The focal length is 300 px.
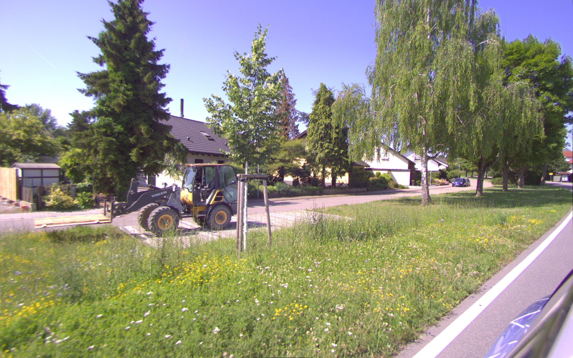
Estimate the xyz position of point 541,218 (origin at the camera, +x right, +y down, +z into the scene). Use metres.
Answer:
(9.52, 1.52, 10.91)

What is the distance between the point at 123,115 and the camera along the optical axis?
1783 centimetres

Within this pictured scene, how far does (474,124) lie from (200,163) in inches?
570

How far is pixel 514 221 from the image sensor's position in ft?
30.8

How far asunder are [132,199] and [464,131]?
1685cm

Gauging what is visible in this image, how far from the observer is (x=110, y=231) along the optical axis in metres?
10.3

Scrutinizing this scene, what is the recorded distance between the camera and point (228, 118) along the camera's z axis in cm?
592

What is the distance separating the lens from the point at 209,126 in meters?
6.28

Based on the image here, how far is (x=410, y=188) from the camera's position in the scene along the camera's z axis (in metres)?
39.8

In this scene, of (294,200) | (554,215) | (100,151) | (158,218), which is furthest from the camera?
(294,200)

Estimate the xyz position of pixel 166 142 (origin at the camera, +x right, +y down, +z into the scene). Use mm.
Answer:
(-7825, -2135, 19918)

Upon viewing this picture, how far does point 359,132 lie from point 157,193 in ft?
46.9

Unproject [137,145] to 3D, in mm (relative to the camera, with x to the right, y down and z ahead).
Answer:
(-8776, -1730, 17893)

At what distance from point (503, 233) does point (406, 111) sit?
10.3m

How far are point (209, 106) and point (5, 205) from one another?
17996mm

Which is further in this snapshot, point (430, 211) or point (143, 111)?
point (143, 111)

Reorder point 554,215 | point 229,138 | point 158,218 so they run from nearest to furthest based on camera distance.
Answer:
1. point 229,138
2. point 158,218
3. point 554,215

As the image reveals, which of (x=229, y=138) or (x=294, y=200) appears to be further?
(x=294, y=200)

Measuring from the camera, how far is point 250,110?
5.80 metres

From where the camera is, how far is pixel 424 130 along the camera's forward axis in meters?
16.2

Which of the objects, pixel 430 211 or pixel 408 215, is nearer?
pixel 408 215

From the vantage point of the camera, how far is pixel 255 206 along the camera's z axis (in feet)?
63.6

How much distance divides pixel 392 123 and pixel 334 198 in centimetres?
857
